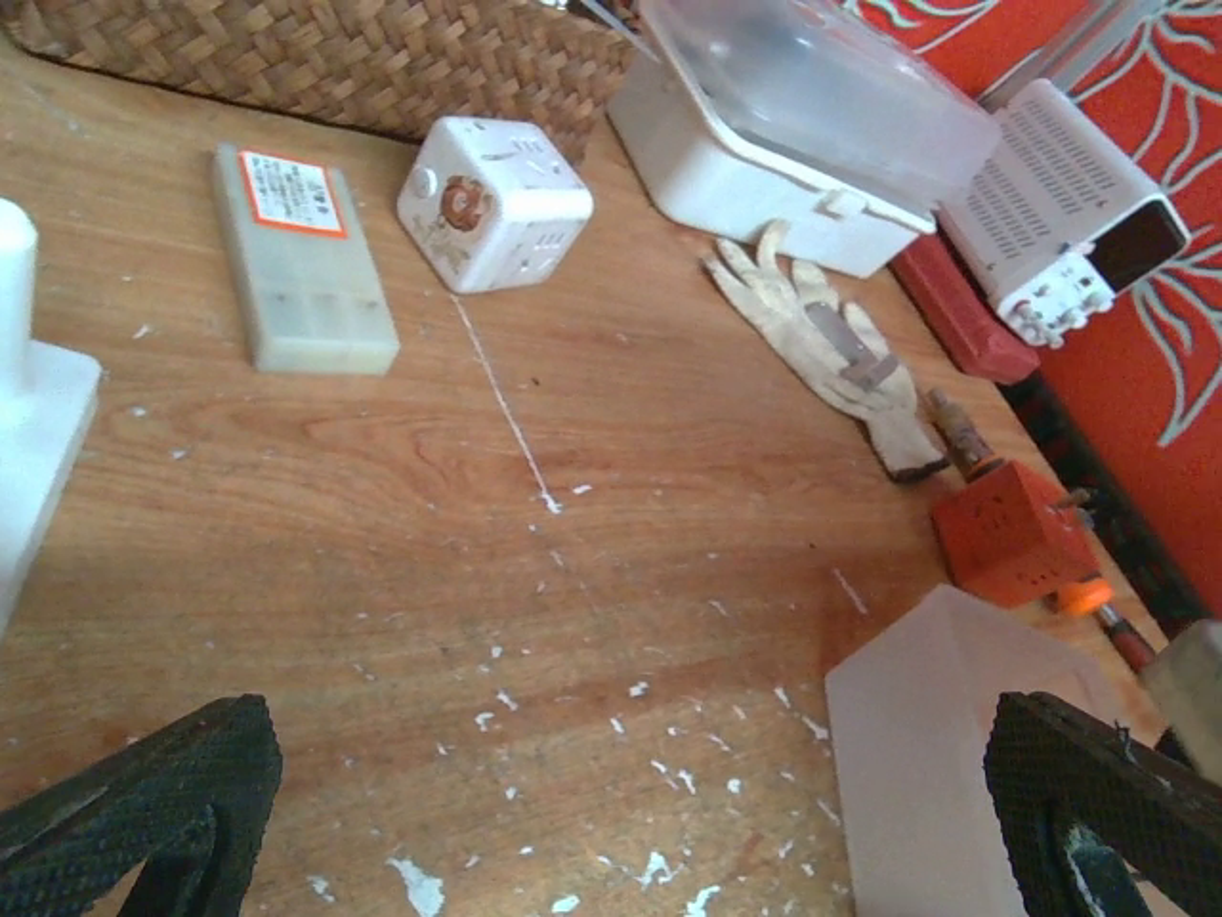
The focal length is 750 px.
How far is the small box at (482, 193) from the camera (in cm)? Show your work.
Physical span ≈ 8.1 cm
Endpoints: (432, 130), (548, 275)
Apparent span = √((548 − 432)² + (275 − 130)²) = 186 px
Depth = focal length × physical span / apparent span = 750 × 8.1 / 186 = 32.7 cm
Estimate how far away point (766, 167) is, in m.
0.468
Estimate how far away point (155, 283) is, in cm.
24.9
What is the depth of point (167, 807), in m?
0.075
